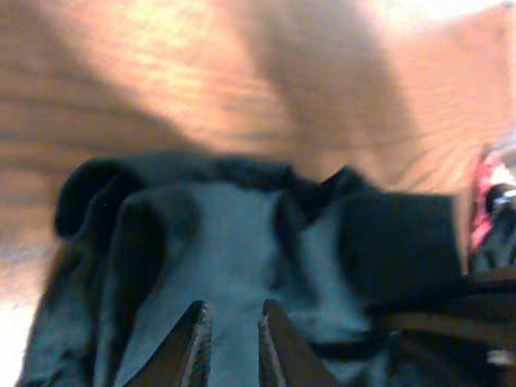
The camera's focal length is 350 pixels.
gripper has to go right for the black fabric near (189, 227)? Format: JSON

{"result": false}

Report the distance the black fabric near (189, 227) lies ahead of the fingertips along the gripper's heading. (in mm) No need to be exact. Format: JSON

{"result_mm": 78}

